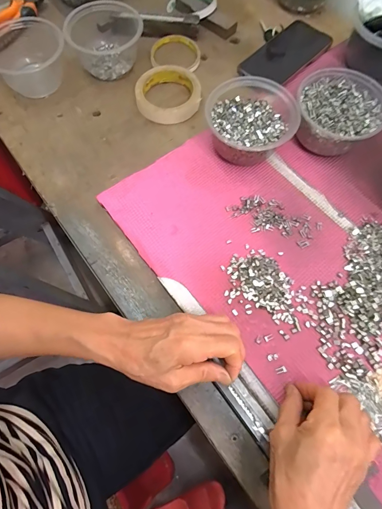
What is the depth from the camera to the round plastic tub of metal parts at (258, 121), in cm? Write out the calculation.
Edge pixels: (205, 119), (300, 119)
Physical size parallel to the image plane ≈ 12.8 cm
Size in pixels = 300 − 205 = 95 px
Focal length ≈ 310 px
Depth = focal length × physical size ÷ size in pixels = 310 × 12.8 ÷ 95 = 41.8 cm
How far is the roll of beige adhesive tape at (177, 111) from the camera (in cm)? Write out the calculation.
Edge pixels: (134, 94), (201, 94)
Physical size parallel to the image plane ≈ 10.2 cm
Size in pixels = 201 − 134 = 67 px
Depth = focal length × physical size ÷ size in pixels = 310 × 10.2 ÷ 67 = 47.2 cm
